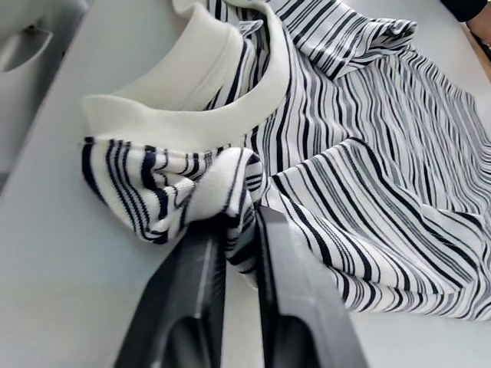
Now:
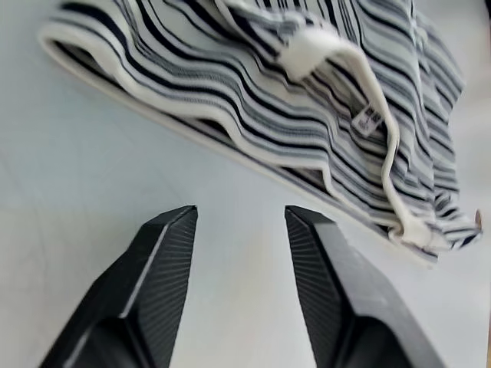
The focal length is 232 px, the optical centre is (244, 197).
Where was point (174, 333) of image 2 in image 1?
on the gripper
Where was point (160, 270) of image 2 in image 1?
on the gripper
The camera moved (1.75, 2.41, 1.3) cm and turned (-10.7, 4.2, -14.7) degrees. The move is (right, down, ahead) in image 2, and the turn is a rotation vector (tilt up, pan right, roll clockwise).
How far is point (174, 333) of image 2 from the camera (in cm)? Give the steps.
Match in image 1: it moves with the camera, so can't triangulate
Estimated depth ~ 7.2 cm
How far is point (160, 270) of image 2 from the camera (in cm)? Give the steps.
Match in image 1: it moves with the camera, so can't triangulate
Estimated depth ~ 6.3 cm
